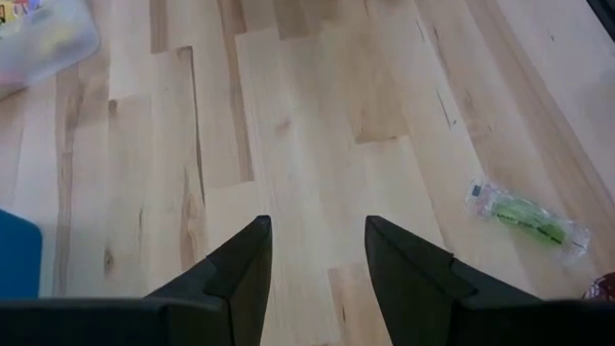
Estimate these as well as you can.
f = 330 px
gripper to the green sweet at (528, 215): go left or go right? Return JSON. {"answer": "right"}
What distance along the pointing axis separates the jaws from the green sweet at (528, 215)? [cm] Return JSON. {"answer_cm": 12}
